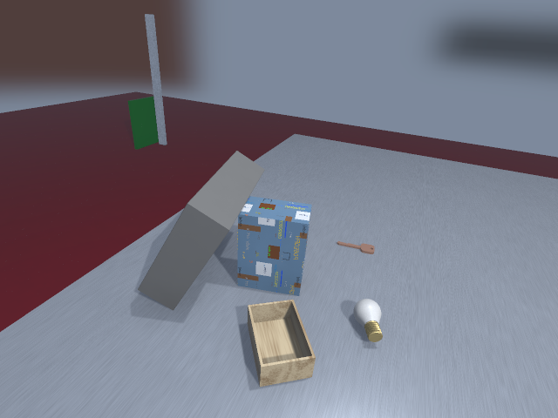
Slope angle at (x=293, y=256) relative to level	90 degrees
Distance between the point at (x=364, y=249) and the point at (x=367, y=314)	14.1 centimetres
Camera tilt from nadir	62 degrees
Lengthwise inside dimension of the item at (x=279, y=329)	6.2 centimetres
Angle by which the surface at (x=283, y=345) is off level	0 degrees
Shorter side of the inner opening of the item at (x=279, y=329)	4.1 centimetres
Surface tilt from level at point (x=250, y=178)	29 degrees
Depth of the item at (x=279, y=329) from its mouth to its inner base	2.3 centimetres
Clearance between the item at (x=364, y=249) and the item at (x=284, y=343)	15.4 centimetres
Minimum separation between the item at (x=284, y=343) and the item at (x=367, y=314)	6.0 centimetres
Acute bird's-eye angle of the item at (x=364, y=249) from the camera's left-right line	15 degrees
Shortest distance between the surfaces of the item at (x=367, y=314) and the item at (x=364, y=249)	11.2 centimetres
